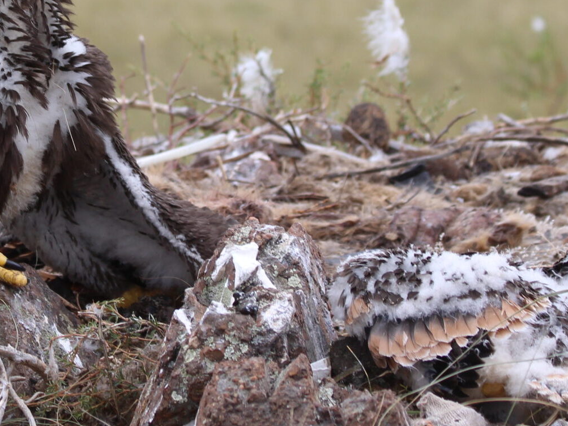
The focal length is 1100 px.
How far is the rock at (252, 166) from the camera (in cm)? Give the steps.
Endpoints: (223, 168), (278, 169)
Physical span: about 21.3 cm
Span in the image = sqrt((278 - 223)^2 + (169 - 168)^2) = 55 px
Depth = focal length * physical span / span in the image = 1100 * 21.3 / 55 = 426.0 cm
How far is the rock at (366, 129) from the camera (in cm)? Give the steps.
Endpoints: (371, 102), (371, 147)
Physical span: about 18.5 cm
Span in the image = 147 - 102 = 45 px
Depth = focal length * physical span / span in the image = 1100 * 18.5 / 45 = 452.2 cm
